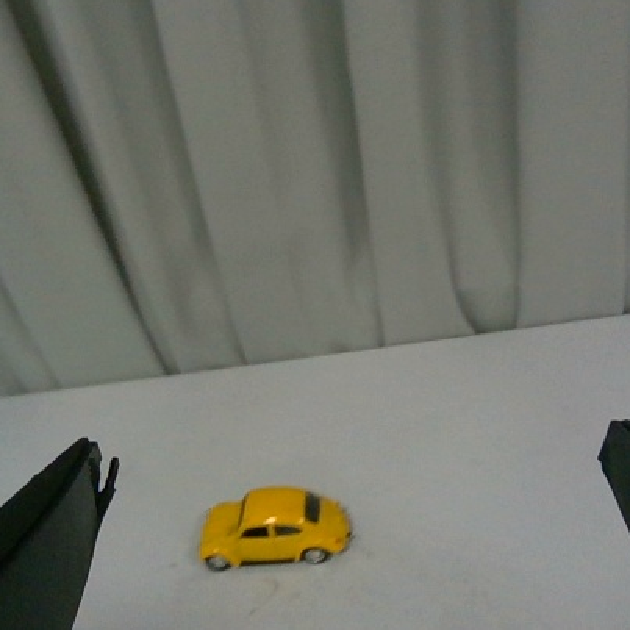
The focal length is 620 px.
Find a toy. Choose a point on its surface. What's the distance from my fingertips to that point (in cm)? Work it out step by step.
Where the fingertips would meet: pixel (324, 442), depth ≈ 10.0 cm
Toy: pixel (283, 522), depth ≈ 41.4 cm
Ahead = object depth − fingertip depth = 41.4 − 10.0 = 31.4 cm
Right of the fingertips ≈ -0.3 cm
Down from the fingertips ≈ 12.4 cm
Total distance = √(ahead² + right² + down²) = √(31.4² + (-0.3)² + 12.4²) = 33.8 cm
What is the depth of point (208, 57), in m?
0.47
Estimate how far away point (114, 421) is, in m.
0.62
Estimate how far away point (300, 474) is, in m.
0.50
